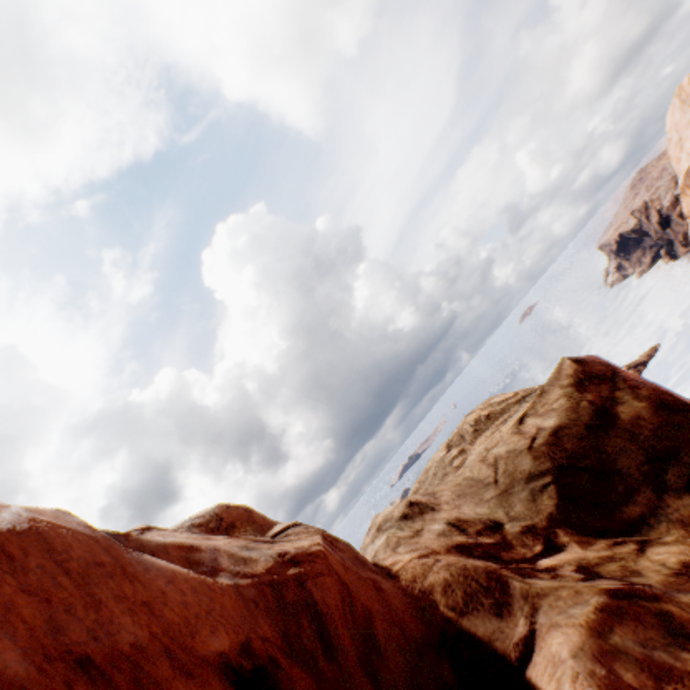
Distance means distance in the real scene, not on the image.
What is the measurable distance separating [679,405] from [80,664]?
32.8 feet

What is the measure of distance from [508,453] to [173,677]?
9093 millimetres

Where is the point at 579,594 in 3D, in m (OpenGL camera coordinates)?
(2.71, -2.91, -5.96)

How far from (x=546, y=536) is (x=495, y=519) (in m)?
1.47

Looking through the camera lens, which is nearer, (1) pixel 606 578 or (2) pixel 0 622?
(2) pixel 0 622

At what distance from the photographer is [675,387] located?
7952cm

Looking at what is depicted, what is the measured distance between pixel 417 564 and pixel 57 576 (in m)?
5.70

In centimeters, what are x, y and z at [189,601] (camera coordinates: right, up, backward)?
(-152, -251, -486)

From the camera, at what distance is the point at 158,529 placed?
336 inches

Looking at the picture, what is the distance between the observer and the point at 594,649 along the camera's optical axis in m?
5.06

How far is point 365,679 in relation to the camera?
5.46m

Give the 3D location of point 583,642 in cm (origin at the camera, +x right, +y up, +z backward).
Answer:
(240, -303, -515)

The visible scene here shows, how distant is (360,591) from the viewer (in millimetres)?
6749

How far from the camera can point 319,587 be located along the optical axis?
582 centimetres

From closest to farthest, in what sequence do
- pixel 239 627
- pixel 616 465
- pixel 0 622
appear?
1. pixel 0 622
2. pixel 239 627
3. pixel 616 465

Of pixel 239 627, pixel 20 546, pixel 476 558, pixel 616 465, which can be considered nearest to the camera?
pixel 20 546

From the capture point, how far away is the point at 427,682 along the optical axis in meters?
5.83

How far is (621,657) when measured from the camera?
16.2 ft

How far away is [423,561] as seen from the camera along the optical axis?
8180 mm

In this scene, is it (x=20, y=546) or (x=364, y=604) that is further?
(x=364, y=604)

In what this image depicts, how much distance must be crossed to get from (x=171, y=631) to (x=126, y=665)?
73 centimetres

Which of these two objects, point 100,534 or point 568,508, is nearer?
point 100,534

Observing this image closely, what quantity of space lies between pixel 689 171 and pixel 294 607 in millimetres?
36039
